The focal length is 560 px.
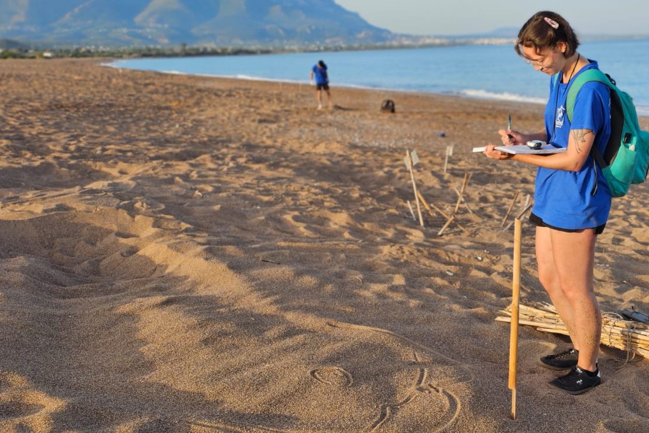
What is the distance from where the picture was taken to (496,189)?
22.1 feet

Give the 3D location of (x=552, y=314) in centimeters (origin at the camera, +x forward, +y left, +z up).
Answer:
(318, -129, -56)

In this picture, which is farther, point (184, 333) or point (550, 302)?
point (550, 302)

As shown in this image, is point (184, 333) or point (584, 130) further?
point (184, 333)

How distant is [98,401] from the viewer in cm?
218

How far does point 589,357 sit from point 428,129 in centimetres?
1000

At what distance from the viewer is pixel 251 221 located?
16.0 ft

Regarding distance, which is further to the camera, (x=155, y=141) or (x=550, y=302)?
(x=155, y=141)

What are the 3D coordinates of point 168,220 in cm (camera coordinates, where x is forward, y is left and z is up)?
(459, 127, -3)

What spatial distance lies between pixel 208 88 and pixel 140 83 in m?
2.33

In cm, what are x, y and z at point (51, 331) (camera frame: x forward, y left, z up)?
(277, 134, -57)

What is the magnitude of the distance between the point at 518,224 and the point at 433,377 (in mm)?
808

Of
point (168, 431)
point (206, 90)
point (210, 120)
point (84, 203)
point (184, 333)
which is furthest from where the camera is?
point (206, 90)

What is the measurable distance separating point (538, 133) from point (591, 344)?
1004 mm

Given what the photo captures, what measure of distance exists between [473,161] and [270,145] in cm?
313

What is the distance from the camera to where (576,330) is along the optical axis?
8.27ft

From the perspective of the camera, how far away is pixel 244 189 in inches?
233

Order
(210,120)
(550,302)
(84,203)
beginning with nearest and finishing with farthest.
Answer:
(550,302) → (84,203) → (210,120)

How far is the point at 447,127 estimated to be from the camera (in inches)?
490

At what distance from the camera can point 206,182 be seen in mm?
6110

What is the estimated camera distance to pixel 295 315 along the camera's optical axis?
3.05m

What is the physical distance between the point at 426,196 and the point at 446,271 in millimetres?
2386

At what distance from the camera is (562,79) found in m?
2.38
